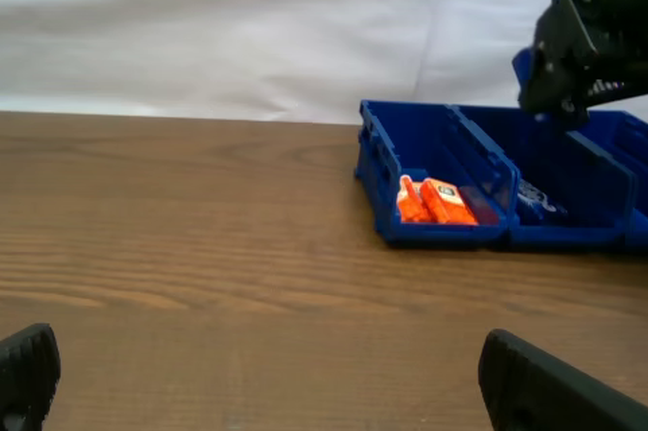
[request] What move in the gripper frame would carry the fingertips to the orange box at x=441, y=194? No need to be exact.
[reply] 0.14m right, then 0.10m down, then 0.29m forward
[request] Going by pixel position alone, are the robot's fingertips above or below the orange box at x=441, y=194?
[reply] below
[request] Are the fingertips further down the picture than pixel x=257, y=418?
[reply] no
